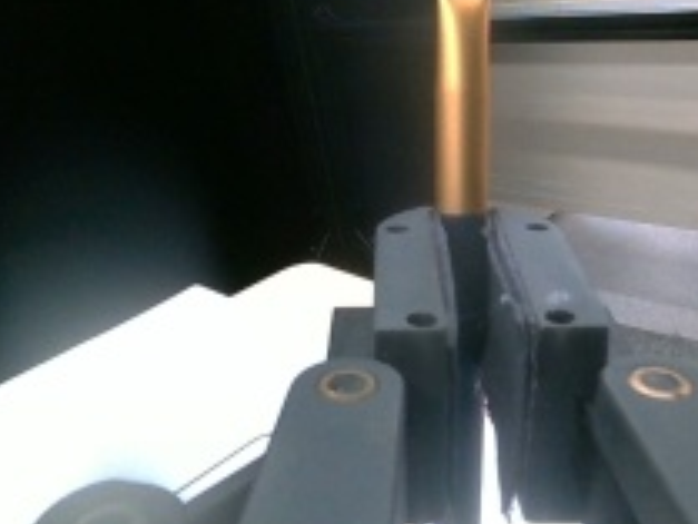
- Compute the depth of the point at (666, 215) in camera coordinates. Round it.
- ~1.42 meters
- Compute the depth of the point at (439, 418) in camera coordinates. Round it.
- ~0.08 meters
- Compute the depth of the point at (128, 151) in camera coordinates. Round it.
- ~1.38 meters
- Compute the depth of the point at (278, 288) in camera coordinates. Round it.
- ~0.59 meters
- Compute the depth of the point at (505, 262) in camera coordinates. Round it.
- ~0.09 meters
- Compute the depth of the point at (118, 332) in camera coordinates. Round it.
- ~0.54 meters
